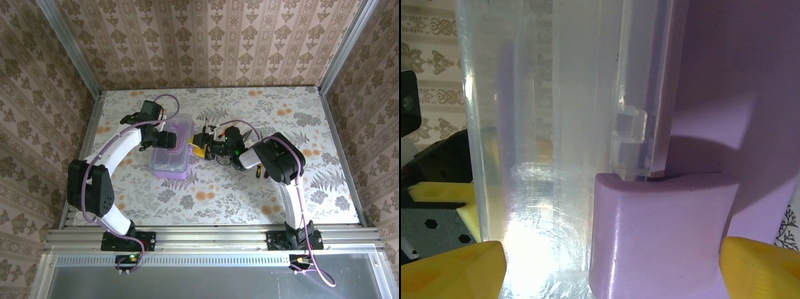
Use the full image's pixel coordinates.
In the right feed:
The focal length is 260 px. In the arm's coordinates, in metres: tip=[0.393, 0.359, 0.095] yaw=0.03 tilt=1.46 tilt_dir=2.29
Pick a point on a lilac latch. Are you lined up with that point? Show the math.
Lilac latch: at (661, 239)
Spot straight below the gripper: (612, 250)
Gap right in the picture ≈ 0.013 m
Gap up in the picture ≈ 0.003 m
Picture right, in the arm's axes = (cos(yaw), sin(yaw)) = (cos(0.03), sin(0.03)) = (1.000, 0.030)
Picture up, in the arm's axes = (-sin(yaw), cos(yaw)) = (-0.030, 1.000)
Move = gap right × picture right + gap up × picture up = 0.013 × (1.000, 0.030) + 0.003 × (-0.030, 1.000) = (0.013, 0.003) m
New position = tip + move = (0.393, 0.359) + (0.013, 0.003) = (0.406, 0.362) m
Length of the move = √(0.013² + 0.003²) = 0.013 m
Lined up (within 0.02 m)? 0.013 < 0.02, so yes
